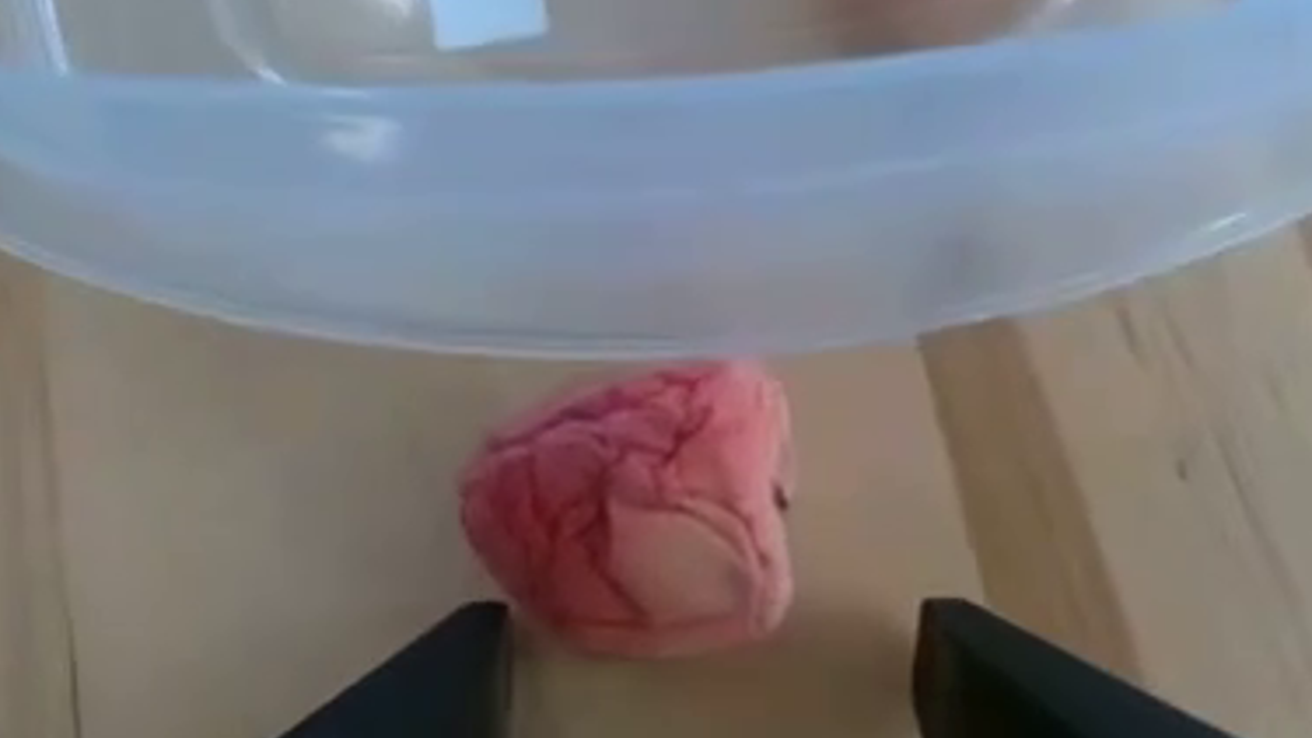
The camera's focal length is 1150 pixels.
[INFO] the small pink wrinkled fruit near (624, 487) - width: 3.0 centimetres
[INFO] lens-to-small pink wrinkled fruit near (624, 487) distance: 10.2 centimetres
